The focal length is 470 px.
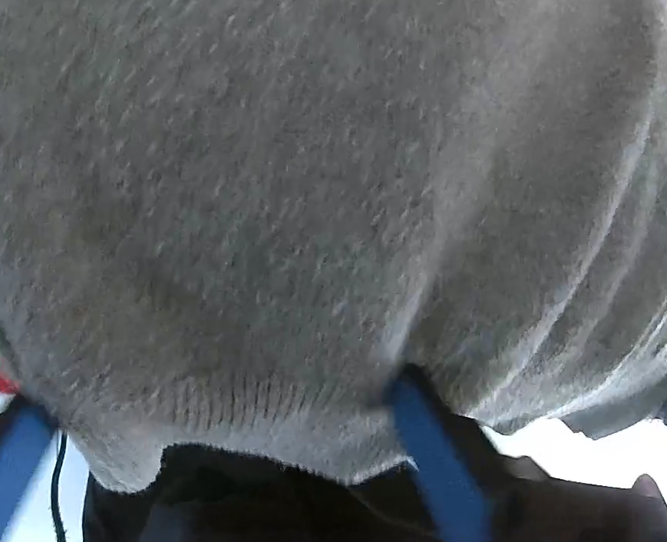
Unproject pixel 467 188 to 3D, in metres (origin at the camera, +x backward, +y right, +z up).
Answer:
(-0.102, 0.030, 0.018)

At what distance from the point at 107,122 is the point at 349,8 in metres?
0.04

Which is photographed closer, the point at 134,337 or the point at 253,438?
the point at 134,337

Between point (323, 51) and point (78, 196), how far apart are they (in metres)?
0.05

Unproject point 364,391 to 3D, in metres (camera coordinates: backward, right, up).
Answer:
(-0.114, 0.008, -0.030)

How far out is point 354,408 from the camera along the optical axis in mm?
117

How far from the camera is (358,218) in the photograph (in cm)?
9.2

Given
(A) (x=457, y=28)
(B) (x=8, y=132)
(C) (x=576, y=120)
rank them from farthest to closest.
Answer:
1. (C) (x=576, y=120)
2. (A) (x=457, y=28)
3. (B) (x=8, y=132)

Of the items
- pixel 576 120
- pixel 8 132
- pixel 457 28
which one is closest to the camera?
pixel 8 132

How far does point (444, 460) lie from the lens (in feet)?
0.30

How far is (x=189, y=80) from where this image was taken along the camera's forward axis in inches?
2.63

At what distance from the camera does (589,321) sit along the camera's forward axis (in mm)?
139

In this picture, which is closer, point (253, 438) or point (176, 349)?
point (176, 349)

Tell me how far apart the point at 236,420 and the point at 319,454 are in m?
0.03

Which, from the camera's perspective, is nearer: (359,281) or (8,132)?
(8,132)

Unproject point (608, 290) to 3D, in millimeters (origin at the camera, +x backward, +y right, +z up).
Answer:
(-135, 90, -8)

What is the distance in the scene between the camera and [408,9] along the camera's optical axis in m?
0.07

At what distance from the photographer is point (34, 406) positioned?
0.08m

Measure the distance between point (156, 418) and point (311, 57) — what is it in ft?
0.27

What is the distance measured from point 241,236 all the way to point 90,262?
0.090 ft

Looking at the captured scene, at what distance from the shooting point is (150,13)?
0.06 m

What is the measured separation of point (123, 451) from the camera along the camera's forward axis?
0.327 feet

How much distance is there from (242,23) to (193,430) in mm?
89
